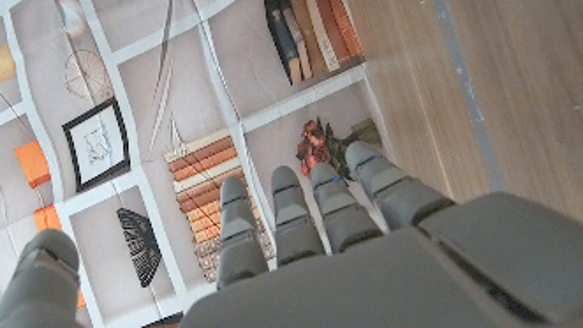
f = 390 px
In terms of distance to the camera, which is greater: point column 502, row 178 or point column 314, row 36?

point column 314, row 36

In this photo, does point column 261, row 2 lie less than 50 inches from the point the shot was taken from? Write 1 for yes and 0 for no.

1

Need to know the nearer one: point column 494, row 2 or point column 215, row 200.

point column 494, row 2

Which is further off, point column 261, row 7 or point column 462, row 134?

point column 261, row 7

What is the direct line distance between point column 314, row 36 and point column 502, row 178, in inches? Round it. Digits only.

14

